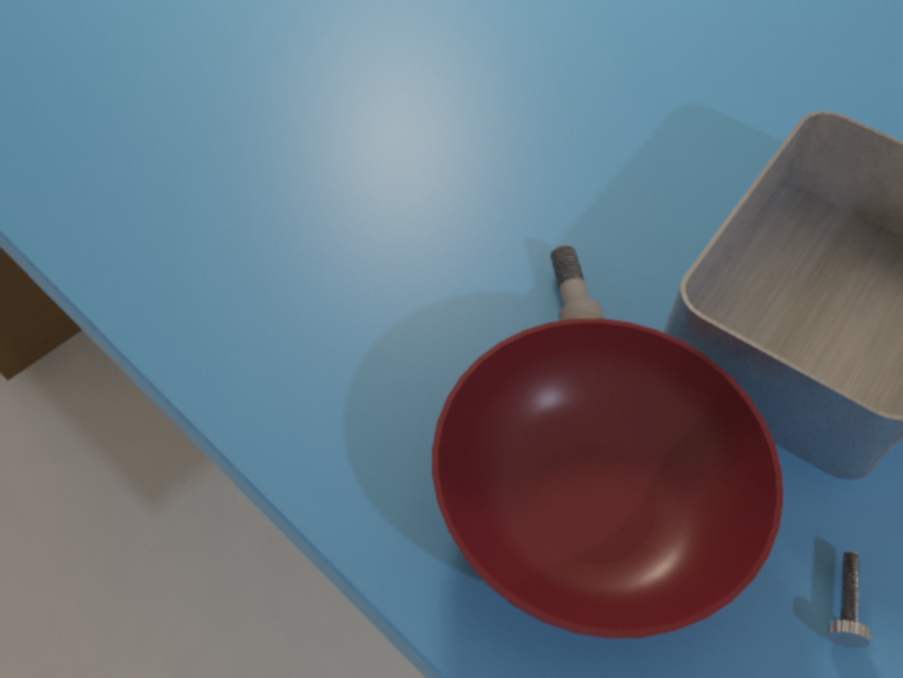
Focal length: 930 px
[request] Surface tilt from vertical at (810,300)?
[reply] Roughly 90°
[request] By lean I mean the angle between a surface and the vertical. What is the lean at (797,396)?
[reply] Roughly 0°
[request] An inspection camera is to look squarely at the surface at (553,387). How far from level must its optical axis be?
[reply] Roughly 48°
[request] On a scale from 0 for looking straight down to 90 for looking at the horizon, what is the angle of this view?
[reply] Roughly 34°
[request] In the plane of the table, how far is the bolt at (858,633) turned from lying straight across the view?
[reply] Roughly 74°
